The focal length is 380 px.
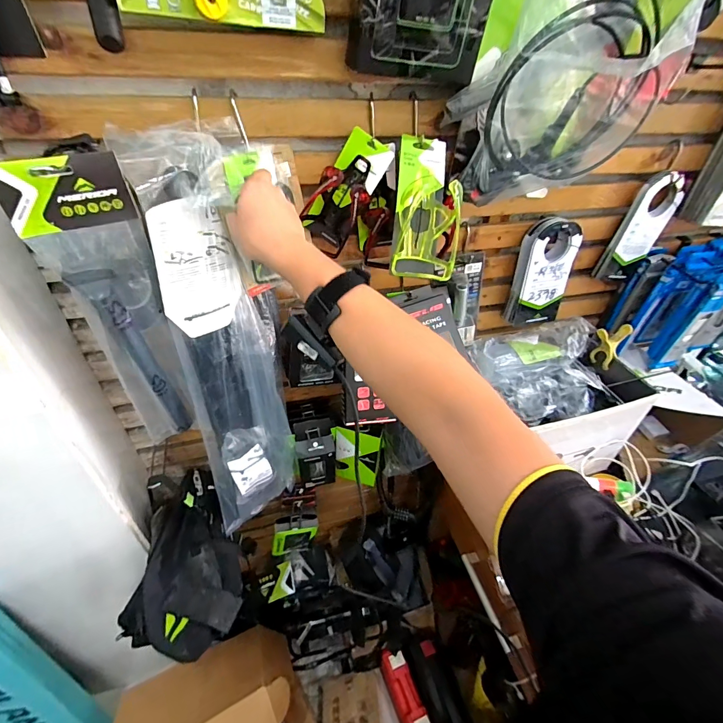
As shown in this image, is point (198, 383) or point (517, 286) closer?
point (198, 383)

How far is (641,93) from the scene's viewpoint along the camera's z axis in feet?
1.558

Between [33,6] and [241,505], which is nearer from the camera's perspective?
[33,6]

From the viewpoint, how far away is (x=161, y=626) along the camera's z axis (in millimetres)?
632

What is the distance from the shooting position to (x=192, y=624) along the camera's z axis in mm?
646

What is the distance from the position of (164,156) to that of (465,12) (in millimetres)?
384

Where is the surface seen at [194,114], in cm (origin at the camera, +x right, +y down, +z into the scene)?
(-20.6, -30.4, 46.4)

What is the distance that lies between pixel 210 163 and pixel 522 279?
0.581 m

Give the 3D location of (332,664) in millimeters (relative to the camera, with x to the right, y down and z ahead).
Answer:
(-95, 1008, 1256)

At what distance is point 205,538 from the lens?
72.8cm

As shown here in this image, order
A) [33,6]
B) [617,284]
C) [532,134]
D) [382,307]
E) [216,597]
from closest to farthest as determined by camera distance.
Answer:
[382,307] → [33,6] → [532,134] → [216,597] → [617,284]

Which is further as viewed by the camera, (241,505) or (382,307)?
(241,505)

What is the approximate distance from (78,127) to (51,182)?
121mm

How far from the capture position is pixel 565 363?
79.3 cm

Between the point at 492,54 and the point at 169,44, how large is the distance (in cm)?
40.0

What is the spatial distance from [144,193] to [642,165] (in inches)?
32.05

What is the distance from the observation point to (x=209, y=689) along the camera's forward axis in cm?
91.0

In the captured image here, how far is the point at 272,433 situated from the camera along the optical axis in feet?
2.281

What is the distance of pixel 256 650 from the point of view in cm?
99.8

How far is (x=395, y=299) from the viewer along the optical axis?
2.271 ft

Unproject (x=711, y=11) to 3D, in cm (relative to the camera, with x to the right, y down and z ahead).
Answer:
(47.5, -47.4, 51.1)

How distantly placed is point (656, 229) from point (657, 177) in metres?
0.107

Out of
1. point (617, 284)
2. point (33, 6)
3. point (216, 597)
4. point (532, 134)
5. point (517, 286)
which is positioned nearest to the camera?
point (33, 6)
